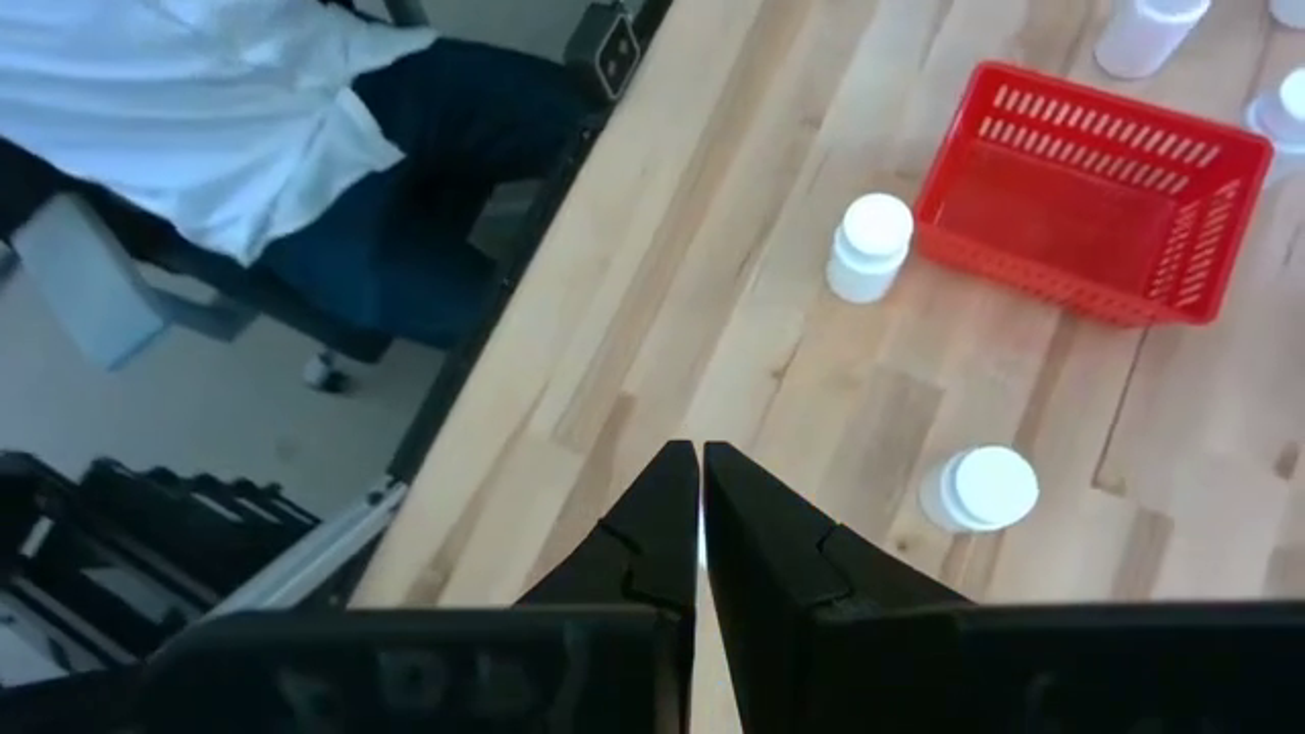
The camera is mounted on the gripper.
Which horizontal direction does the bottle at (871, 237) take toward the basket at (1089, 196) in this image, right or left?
right
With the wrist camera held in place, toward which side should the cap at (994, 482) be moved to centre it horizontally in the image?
left
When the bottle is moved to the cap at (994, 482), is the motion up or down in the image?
down
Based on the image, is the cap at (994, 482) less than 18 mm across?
no
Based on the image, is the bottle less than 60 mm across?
yes
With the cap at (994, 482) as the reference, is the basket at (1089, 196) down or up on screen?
up
